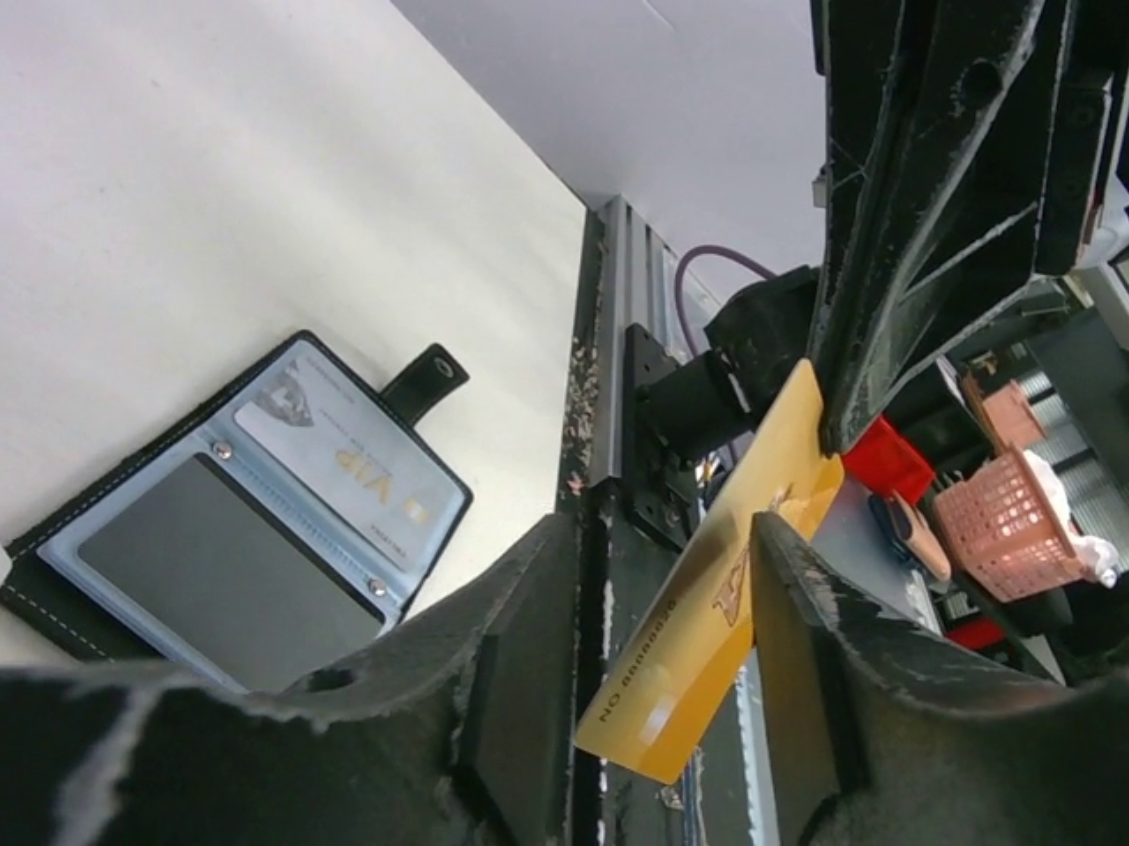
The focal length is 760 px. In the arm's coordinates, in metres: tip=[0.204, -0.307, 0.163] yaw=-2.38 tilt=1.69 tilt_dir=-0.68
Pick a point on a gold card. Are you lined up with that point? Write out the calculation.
Gold card: pixel (650, 712)
Going straight down, the gripper lands at: (255, 765)
Offset right in the picture ~ 0.016 m
Offset up in the picture ~ -0.027 m, after correcting for the viewing angle (in raw pixels, the point is above the landing spot)
Picture right, in the arm's axes = (cos(yaw), sin(yaw)) = (cos(-2.38), sin(-2.38)) = (-0.724, -0.690)
Picture up, in the arm's axes = (-sin(yaw), cos(yaw)) = (0.690, -0.724)
Move = offset right * picture right + offset up * picture up = 0.016 * (-0.724, -0.690) + (-0.027) * (0.690, -0.724) = (-0.030, 0.009) m
New position = tip + move = (0.204, -0.307) + (-0.030, 0.009) = (0.174, -0.298) m
Length of the move = sqrt((-0.030)**2 + 0.009**2) = 0.031 m
Lined up (within 0.02 m)? 0.031 >= 0.02, so no
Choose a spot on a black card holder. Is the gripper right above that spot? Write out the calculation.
Black card holder: pixel (43, 598)
Going straight down, the gripper lands at: (255, 765)
Offset right in the picture ~ -0.069 m
Offset up in the picture ~ 0.019 m
Picture right, in the arm's axes = (cos(yaw), sin(yaw)) = (cos(-2.38), sin(-2.38)) = (-0.724, -0.690)
Picture up, in the arm's axes = (-sin(yaw), cos(yaw)) = (0.690, -0.724)
Move = offset right * picture right + offset up * picture up = -0.069 * (-0.724, -0.690) + 0.019 * (0.690, -0.724) = (0.063, 0.034) m
New position = tip + move = (0.204, -0.307) + (0.063, 0.034) = (0.267, -0.273) m
Length of the move = sqrt(0.063**2 + 0.034**2) = 0.072 m
Lined up (within 0.02 m)? 0.072 >= 0.02, so no
